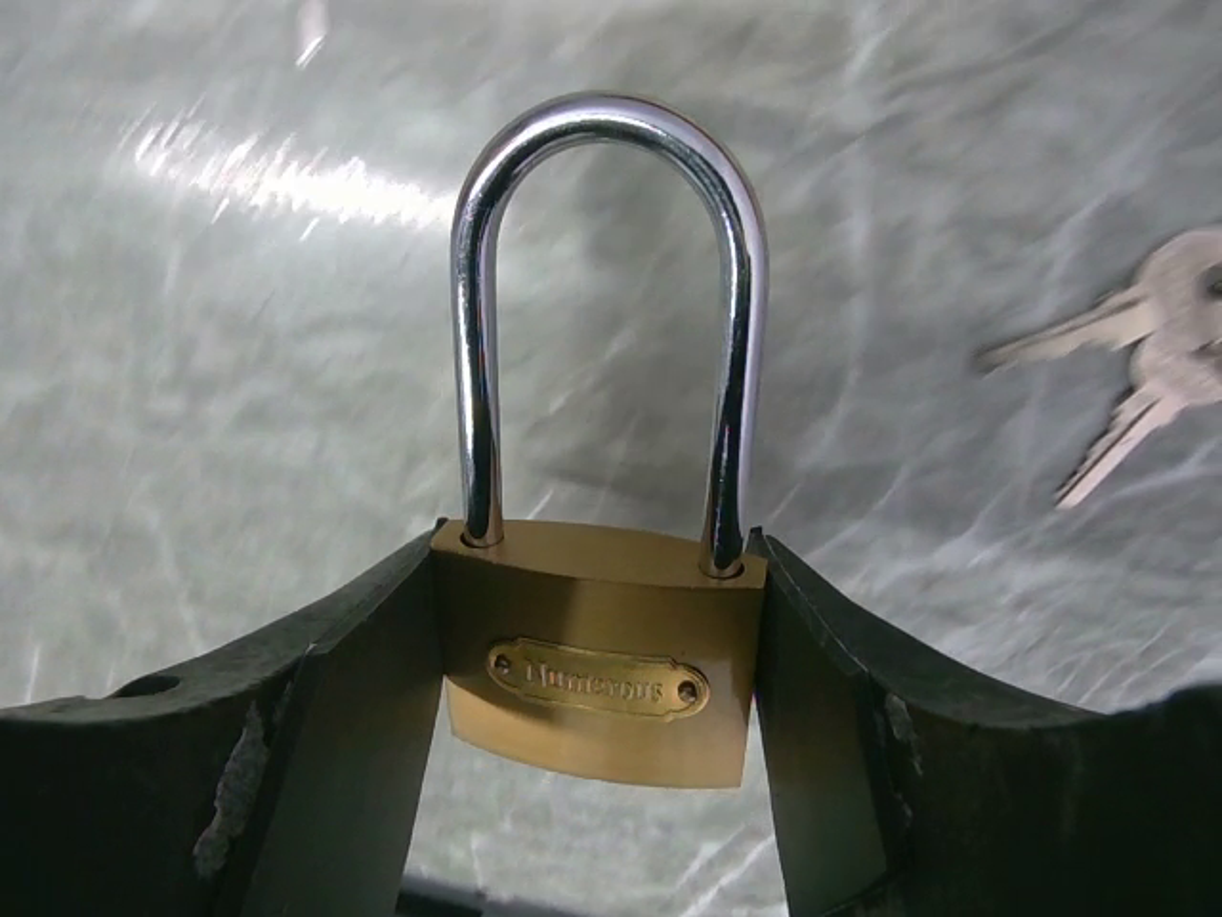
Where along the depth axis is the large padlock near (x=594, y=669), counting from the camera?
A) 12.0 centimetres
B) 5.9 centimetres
A
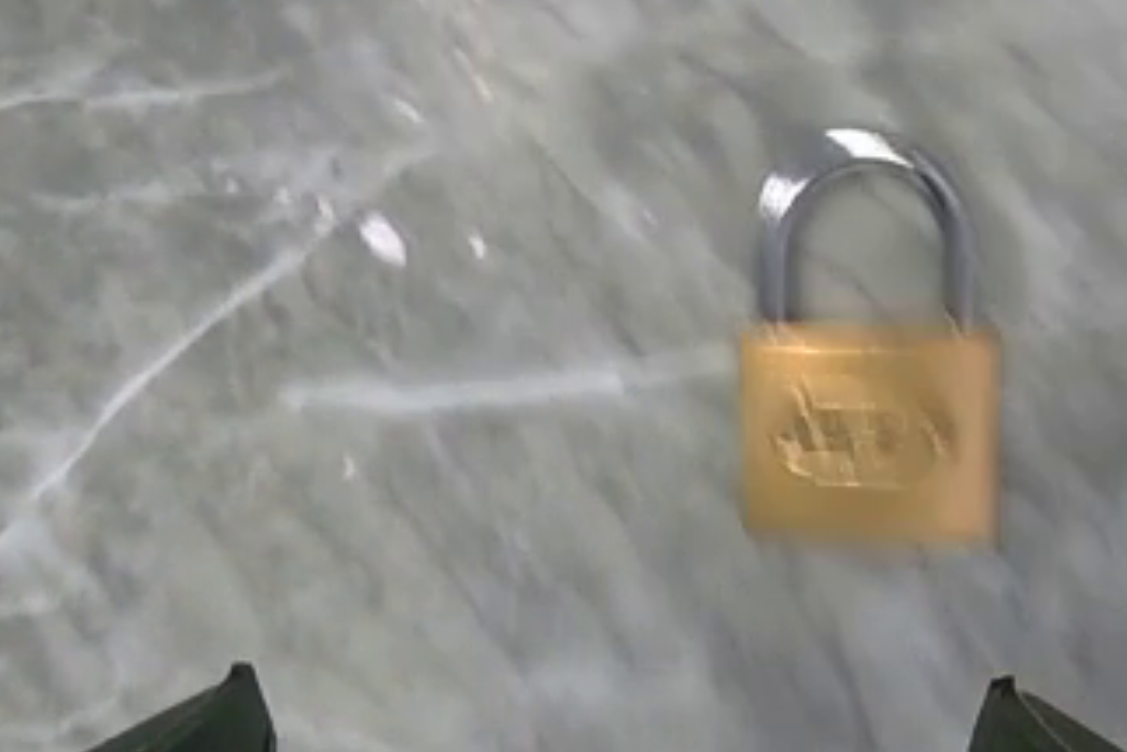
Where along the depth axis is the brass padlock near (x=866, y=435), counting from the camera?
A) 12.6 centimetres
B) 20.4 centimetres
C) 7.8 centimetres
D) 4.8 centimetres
B
